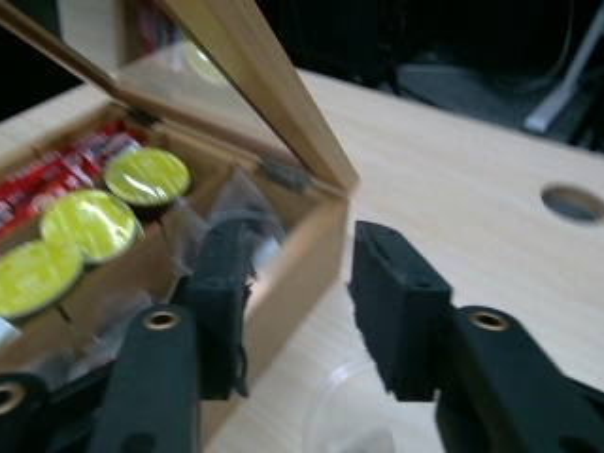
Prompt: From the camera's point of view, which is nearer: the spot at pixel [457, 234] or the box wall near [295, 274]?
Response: the box wall near [295, 274]

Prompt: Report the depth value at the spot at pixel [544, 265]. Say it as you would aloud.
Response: twelve inches

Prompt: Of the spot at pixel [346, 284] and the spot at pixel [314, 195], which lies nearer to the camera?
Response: the spot at pixel [314, 195]

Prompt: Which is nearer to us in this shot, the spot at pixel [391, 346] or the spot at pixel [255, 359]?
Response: the spot at pixel [391, 346]

